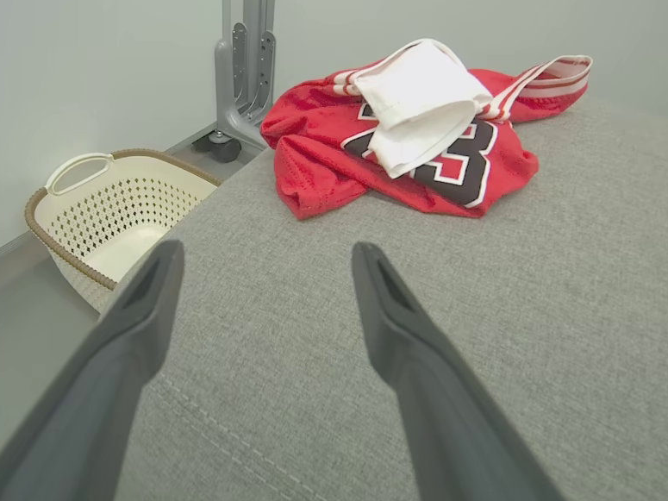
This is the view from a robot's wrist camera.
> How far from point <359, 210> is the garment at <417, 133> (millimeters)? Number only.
59
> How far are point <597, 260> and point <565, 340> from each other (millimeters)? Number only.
65
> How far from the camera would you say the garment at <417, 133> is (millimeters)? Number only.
270
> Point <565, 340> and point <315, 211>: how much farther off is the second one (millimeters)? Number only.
40
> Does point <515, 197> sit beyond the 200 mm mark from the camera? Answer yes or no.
Yes.
